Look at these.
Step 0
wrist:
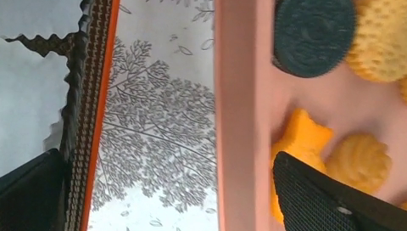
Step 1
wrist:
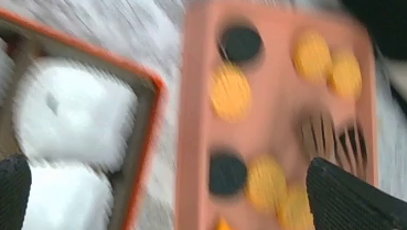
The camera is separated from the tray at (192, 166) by 41.6 cm.
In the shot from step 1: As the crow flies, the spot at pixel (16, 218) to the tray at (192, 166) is 28.6 cm.
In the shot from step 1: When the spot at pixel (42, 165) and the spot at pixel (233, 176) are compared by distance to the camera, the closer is the spot at pixel (42, 165).
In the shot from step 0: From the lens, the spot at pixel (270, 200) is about 19.3 cm away.
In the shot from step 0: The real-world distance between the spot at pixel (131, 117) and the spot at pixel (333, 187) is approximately 10.6 cm.
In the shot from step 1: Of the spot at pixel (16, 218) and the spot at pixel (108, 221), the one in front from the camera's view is the spot at pixel (16, 218).
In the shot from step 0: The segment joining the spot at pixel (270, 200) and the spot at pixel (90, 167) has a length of 10.3 cm.
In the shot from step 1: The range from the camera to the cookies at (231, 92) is 44.0 cm.
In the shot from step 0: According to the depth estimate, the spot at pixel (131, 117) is 18.1 cm from the camera.
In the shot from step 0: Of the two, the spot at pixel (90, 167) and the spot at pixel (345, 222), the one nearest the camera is the spot at pixel (345, 222).
